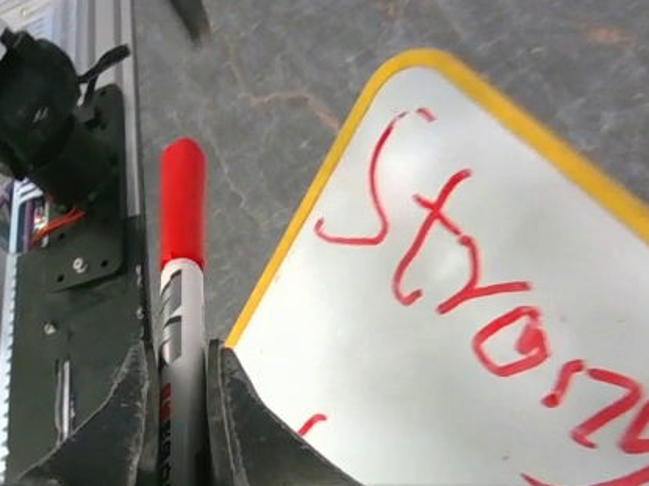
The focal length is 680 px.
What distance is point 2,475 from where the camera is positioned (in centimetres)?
43.3

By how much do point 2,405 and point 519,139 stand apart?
0.41 meters

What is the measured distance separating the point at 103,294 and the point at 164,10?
29.7cm

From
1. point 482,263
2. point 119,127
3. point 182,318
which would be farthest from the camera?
point 119,127

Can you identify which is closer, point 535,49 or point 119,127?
point 535,49

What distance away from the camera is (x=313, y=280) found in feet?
0.92

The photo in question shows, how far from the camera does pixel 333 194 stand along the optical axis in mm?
270

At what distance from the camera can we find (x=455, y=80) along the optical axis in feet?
0.76

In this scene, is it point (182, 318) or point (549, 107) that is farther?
point (549, 107)

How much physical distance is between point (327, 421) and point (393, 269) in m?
0.07

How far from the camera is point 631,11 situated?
476mm

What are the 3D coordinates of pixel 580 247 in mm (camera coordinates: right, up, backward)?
(69, -2, -201)

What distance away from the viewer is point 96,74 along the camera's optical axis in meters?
0.54

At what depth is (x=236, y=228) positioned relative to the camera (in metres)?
0.48

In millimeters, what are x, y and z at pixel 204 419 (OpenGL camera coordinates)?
(-18, -26, -98)

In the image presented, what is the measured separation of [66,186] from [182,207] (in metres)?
0.37

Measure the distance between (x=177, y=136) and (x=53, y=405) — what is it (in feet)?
0.77

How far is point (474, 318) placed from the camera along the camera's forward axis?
0.738 feet

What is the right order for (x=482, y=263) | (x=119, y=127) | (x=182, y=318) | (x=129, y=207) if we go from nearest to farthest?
(x=182, y=318), (x=482, y=263), (x=129, y=207), (x=119, y=127)

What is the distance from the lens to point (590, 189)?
0.20 metres

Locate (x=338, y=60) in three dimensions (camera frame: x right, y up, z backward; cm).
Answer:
(0.8, 13.8, -53.2)

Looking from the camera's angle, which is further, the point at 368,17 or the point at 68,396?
the point at 368,17

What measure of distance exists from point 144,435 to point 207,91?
501mm
